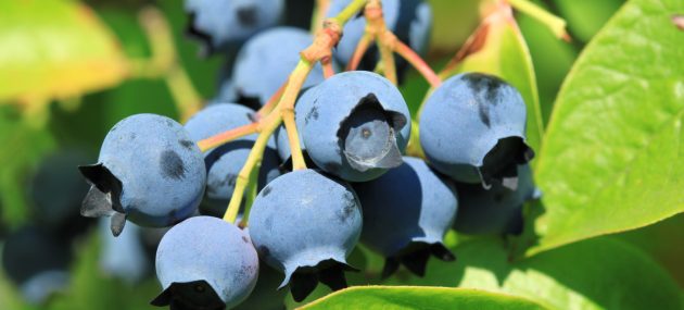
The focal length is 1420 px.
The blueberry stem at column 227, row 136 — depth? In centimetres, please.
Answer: Estimated at 18.4cm.
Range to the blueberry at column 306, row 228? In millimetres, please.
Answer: The blueberry at column 306, row 228 sits about 168mm away.
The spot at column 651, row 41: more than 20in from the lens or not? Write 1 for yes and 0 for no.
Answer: 0
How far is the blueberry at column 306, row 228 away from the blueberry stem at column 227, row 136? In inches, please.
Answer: Best guess: 0.9in.
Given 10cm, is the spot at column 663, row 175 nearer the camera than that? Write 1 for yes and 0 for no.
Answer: 0
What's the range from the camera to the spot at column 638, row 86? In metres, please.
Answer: 0.194m, roughly.
